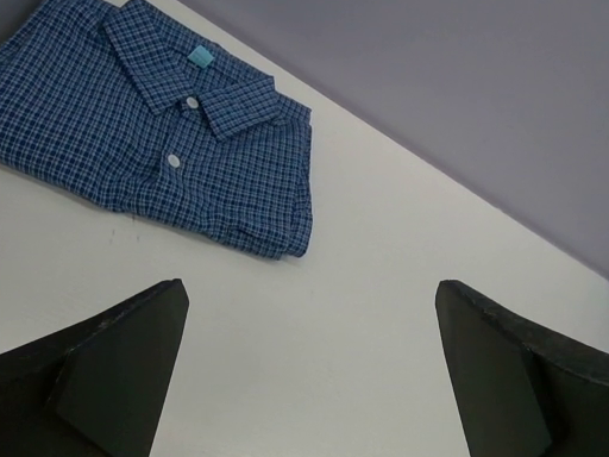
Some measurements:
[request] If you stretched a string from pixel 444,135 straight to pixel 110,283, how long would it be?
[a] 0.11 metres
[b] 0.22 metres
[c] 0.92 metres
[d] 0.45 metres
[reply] d
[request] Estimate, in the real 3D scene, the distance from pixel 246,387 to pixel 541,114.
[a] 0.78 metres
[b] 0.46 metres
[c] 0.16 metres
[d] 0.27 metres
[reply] b
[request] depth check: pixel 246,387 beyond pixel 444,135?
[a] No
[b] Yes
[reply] a
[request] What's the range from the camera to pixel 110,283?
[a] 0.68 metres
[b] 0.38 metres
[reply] b
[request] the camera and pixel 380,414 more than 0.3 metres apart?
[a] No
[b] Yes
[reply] b
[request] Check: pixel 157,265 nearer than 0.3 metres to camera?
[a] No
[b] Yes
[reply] a
